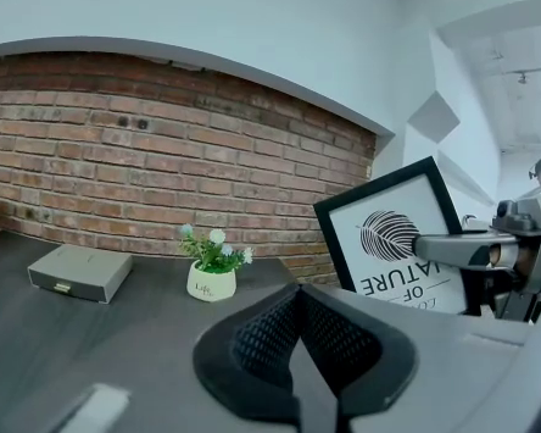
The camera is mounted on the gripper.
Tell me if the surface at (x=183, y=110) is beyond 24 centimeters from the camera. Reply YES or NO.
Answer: YES
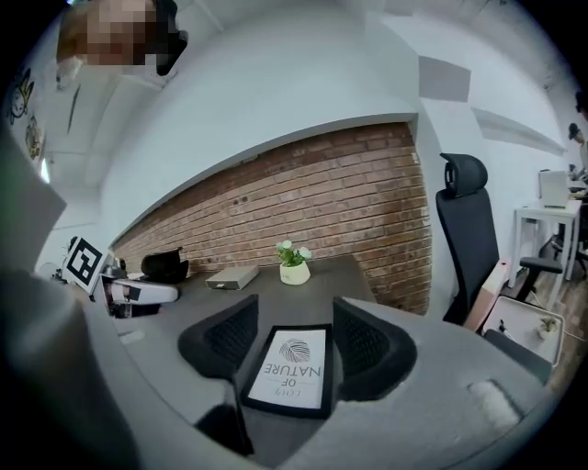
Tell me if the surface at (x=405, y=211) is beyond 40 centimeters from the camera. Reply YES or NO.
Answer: YES
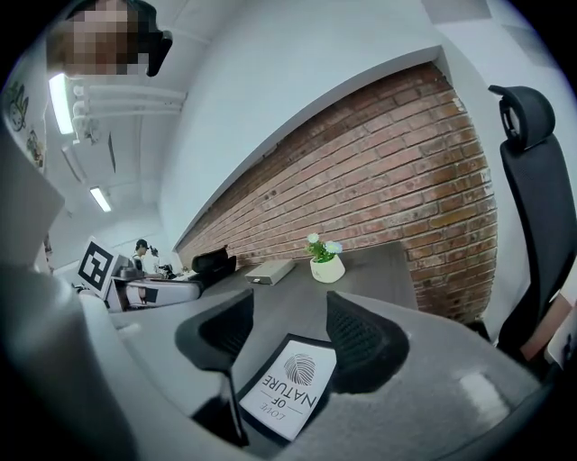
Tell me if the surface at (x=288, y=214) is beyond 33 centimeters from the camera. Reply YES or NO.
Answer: YES
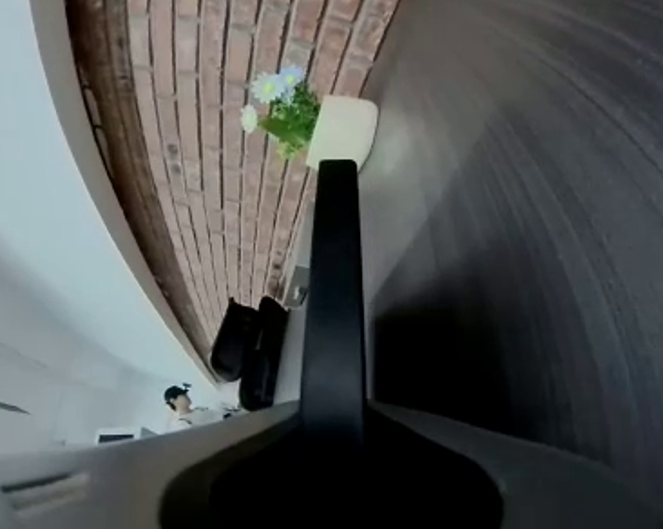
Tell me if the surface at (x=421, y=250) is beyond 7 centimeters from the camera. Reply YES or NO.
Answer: YES
